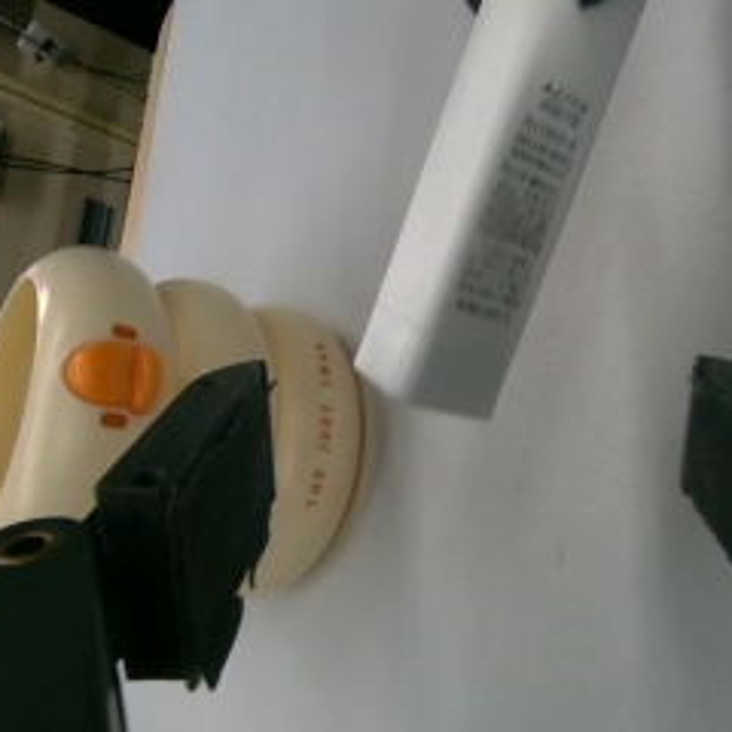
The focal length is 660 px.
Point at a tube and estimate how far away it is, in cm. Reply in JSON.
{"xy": [498, 230], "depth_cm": 10.5}
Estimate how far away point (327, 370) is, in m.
0.209
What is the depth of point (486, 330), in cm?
10.7
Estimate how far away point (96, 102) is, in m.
1.391
